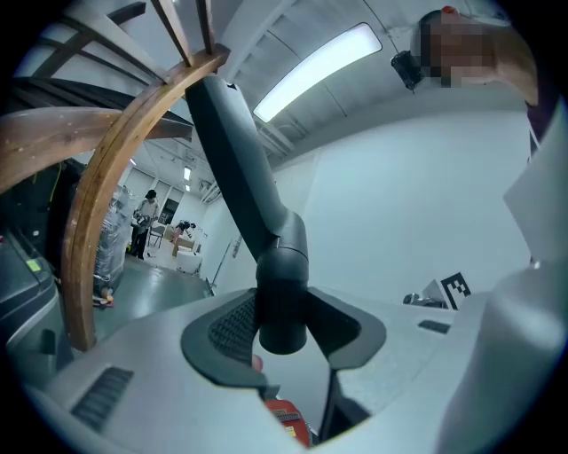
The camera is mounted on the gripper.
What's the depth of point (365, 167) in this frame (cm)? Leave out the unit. 79.7
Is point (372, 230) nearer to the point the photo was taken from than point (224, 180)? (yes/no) no
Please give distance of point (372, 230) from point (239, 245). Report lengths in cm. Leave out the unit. 150.5
